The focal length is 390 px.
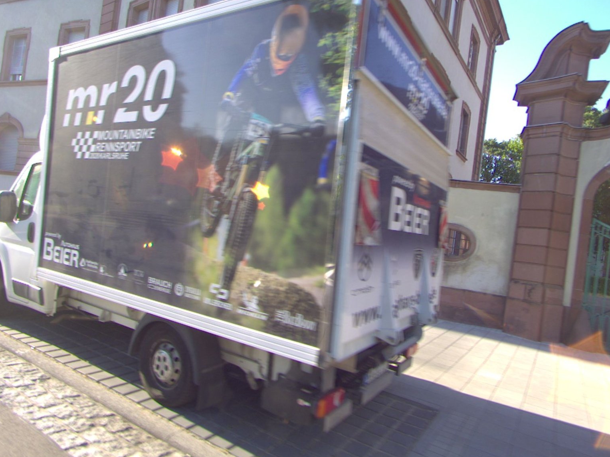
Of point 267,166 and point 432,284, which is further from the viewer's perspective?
point 432,284

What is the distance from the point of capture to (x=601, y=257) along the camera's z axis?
771cm

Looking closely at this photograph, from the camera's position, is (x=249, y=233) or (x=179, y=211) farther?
(x=179, y=211)

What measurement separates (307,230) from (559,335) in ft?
24.5

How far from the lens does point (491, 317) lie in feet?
26.9

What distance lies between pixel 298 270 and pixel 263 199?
52 cm

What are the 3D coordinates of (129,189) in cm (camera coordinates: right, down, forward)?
(-146, -31, 334)

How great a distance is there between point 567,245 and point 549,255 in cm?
46

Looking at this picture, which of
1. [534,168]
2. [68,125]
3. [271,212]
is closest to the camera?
[271,212]

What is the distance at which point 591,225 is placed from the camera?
7678 millimetres

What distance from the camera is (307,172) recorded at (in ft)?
7.84

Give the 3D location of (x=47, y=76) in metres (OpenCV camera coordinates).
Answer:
(-2.65, -1.51, 4.19)

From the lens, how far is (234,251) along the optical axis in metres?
2.64

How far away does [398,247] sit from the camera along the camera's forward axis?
2961mm

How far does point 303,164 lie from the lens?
2.43 meters

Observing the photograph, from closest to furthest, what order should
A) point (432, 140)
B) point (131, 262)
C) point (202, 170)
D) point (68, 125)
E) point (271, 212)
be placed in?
1. point (271, 212)
2. point (202, 170)
3. point (131, 262)
4. point (432, 140)
5. point (68, 125)

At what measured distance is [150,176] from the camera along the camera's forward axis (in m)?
3.20

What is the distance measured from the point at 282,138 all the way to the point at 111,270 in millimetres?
1978

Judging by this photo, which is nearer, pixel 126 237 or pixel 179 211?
pixel 179 211

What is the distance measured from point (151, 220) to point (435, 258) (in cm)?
267

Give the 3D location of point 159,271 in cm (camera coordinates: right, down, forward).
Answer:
(-113, 32, 309)

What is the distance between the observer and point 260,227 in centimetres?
260

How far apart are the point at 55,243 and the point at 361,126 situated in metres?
3.32
